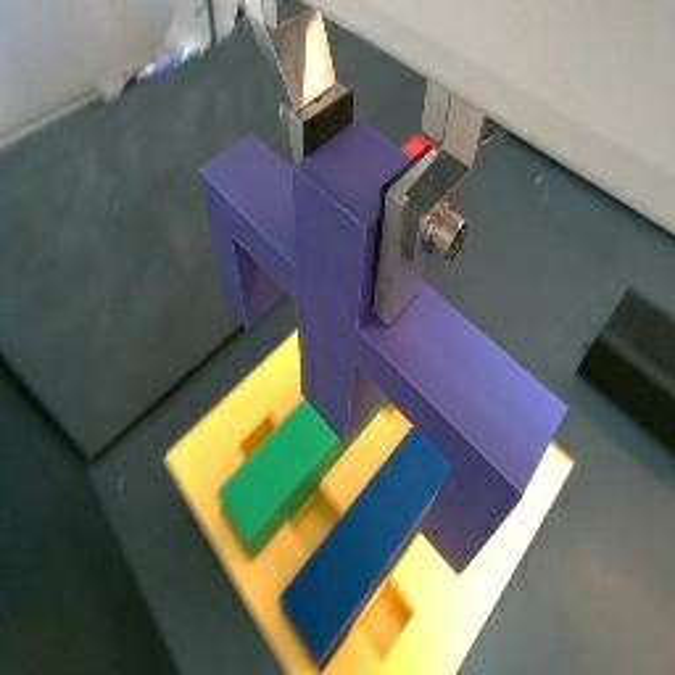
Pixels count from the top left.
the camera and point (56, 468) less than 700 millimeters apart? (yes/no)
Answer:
Yes
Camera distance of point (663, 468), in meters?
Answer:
About 0.376 meters
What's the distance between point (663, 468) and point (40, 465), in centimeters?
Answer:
About 53.2 centimeters
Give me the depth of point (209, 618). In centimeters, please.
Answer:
About 32.3 centimeters
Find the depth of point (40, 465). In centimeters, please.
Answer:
About 31.5 centimeters
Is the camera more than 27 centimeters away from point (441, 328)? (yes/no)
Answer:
No
